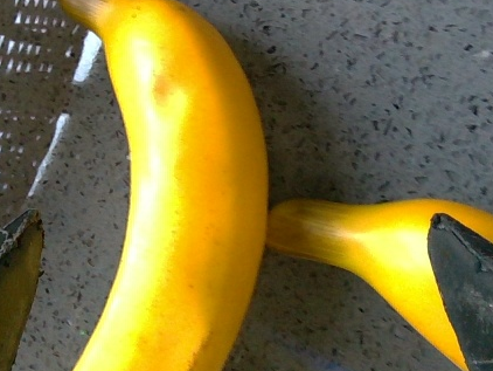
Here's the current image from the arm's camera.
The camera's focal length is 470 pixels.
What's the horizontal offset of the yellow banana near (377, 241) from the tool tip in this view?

For the fingers to line up with the yellow banana near (377, 241), the hand should shift 3.8 centimeters right.

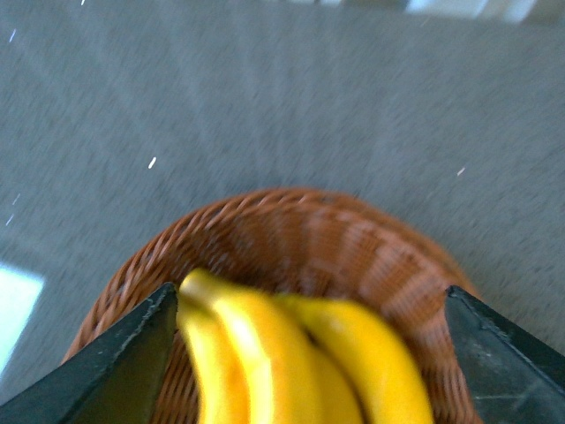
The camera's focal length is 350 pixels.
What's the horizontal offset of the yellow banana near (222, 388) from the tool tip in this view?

For the fingers to line up with the yellow banana near (222, 388), the hand should shift 3.6 centimeters left.

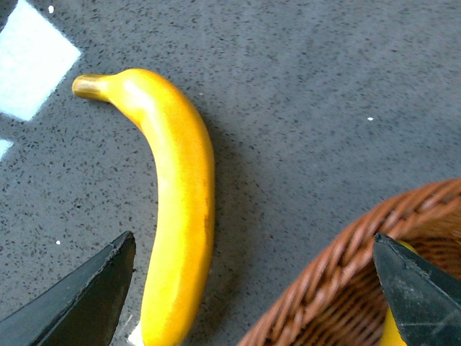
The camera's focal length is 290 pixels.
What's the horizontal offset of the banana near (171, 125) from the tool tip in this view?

For the fingers to line up with the banana near (171, 125), the hand should shift 4.2 centimeters left.

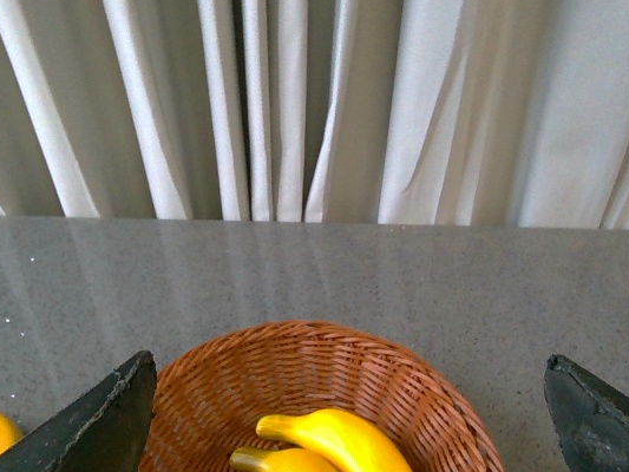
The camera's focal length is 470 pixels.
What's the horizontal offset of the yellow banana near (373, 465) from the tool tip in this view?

For the fingers to line up with the yellow banana near (373, 465), the hand should shift 2.8 centimeters right.

